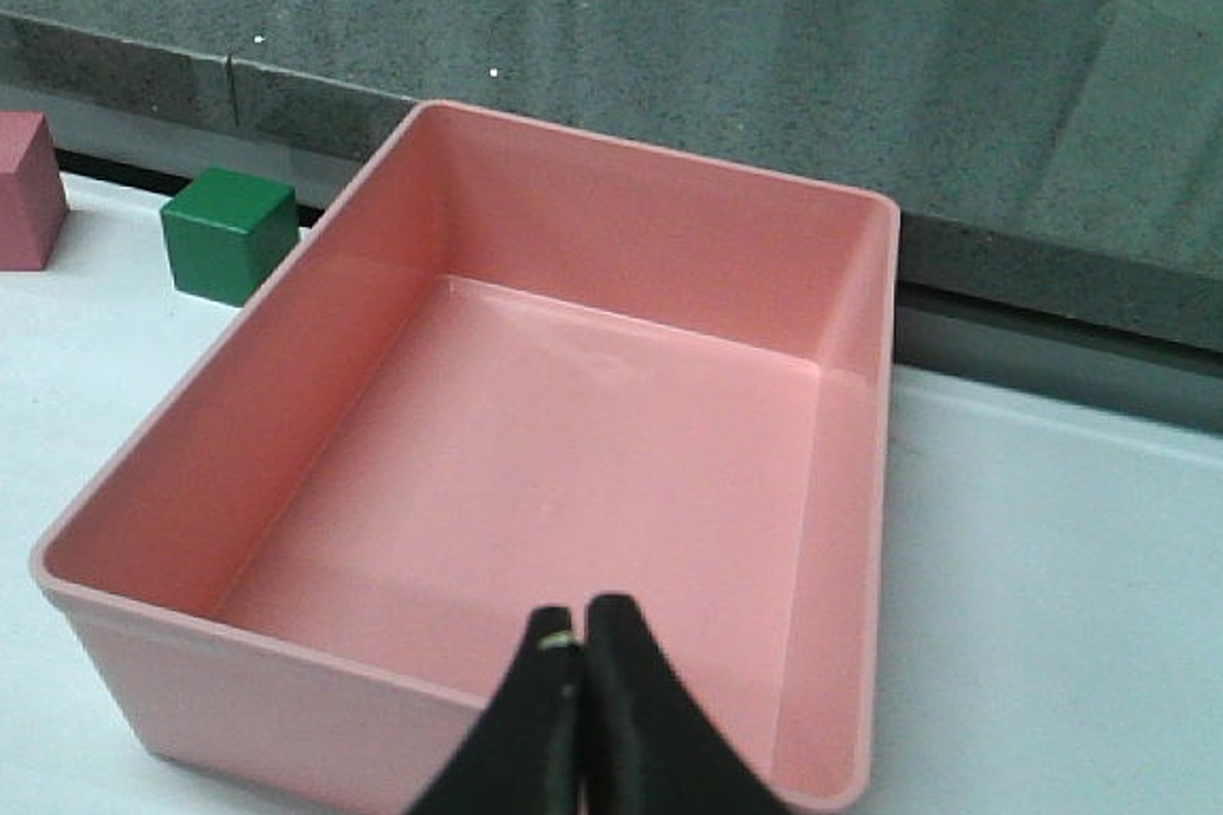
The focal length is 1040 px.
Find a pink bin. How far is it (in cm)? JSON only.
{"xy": [224, 642], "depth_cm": 28.7}
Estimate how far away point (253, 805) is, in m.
0.355
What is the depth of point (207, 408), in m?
0.370
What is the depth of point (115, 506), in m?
0.329
